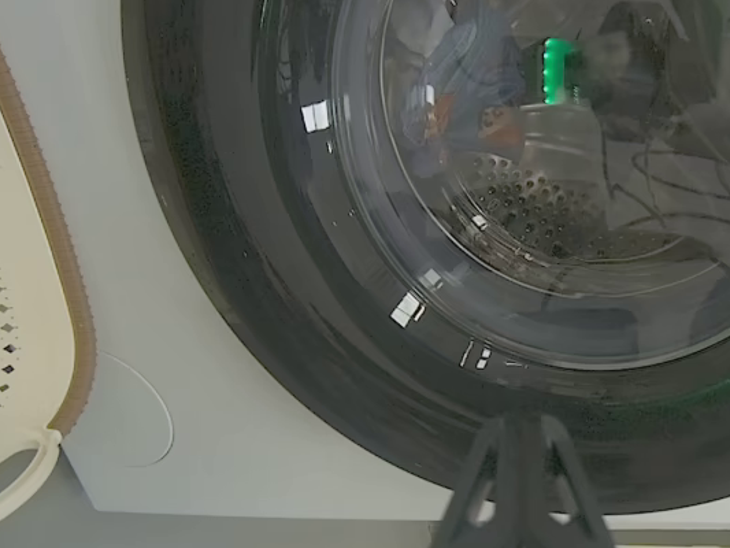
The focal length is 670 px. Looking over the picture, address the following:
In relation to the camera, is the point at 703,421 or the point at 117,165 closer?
the point at 703,421

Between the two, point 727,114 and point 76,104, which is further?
point 76,104

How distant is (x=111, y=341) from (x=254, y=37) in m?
0.251

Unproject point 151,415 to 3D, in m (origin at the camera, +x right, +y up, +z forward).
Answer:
(-0.148, -0.103, 0.518)

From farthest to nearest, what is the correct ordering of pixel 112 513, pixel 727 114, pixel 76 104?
pixel 112 513, pixel 76 104, pixel 727 114

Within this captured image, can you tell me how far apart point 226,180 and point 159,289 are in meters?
0.127

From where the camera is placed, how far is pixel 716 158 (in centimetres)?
33.2

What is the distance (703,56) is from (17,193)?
0.388 m

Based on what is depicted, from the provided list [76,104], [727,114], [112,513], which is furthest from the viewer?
[112,513]

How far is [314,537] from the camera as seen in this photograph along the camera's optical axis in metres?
0.966

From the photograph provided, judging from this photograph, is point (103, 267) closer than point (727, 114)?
No

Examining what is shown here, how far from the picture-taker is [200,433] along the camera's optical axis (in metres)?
0.510

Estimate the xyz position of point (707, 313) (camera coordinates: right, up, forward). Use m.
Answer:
(0.194, -0.022, 0.348)

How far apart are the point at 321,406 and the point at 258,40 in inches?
7.78

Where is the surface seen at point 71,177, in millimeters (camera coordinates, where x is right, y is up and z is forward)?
(-168, 56, 448)

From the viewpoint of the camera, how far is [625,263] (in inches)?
14.74

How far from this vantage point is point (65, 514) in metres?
0.580

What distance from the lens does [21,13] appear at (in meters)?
0.412

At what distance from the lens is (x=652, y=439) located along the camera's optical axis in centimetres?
35.3

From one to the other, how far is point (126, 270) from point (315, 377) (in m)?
0.152

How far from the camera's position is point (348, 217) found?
1.257 ft

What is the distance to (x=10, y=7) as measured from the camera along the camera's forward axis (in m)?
0.413

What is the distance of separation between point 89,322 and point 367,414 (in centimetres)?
17.9
